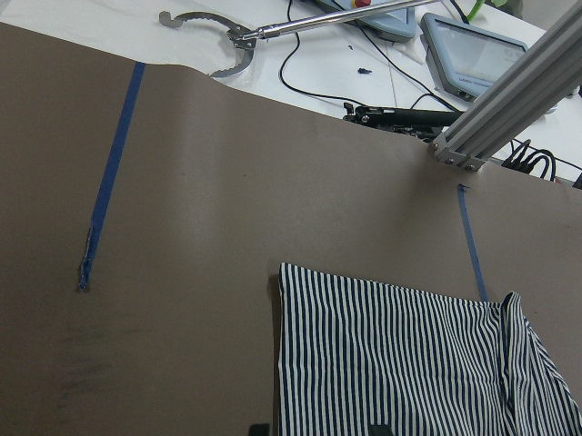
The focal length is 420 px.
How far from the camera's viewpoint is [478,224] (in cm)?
51.8

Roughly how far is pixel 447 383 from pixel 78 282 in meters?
0.334

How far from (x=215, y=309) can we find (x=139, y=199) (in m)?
0.118

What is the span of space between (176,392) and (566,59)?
0.458m

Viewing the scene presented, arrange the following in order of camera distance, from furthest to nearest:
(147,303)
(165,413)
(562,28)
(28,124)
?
1. (562,28)
2. (28,124)
3. (147,303)
4. (165,413)

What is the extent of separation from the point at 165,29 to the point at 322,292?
0.473 metres

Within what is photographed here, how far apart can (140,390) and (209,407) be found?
0.169ft

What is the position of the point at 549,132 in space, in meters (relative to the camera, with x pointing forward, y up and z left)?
(0.891, 0.187, -0.546)

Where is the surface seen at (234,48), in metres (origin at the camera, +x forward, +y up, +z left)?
(0.659, 0.268, 0.089)

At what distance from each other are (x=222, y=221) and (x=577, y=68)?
374 mm

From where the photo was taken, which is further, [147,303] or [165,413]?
[147,303]

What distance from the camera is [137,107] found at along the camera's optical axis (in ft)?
1.369

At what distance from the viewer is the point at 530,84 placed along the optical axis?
43.4 cm

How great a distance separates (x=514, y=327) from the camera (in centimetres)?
45.4

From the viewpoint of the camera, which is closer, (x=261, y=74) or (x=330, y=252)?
(x=330, y=252)

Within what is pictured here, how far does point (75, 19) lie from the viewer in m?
0.570

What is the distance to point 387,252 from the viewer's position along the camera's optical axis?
446mm

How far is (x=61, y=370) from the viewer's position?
29.0cm

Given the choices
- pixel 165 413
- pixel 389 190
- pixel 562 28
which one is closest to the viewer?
pixel 165 413

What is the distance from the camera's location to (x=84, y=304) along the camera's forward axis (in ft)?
1.035

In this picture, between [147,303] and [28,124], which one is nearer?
[147,303]

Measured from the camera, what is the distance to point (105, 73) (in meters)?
0.423

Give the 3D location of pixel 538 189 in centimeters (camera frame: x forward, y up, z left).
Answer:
(60.2, 4.4, -35.2)
